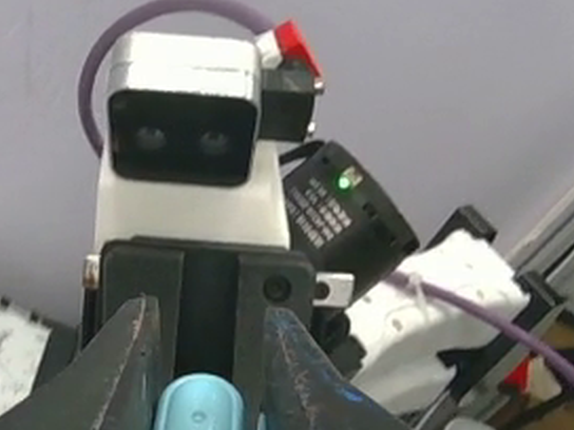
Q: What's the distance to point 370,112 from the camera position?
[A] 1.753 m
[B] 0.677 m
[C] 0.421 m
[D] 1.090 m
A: [B] 0.677 m
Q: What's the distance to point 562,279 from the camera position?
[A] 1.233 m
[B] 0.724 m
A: [B] 0.724 m
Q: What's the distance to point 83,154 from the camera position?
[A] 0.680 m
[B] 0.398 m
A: [A] 0.680 m
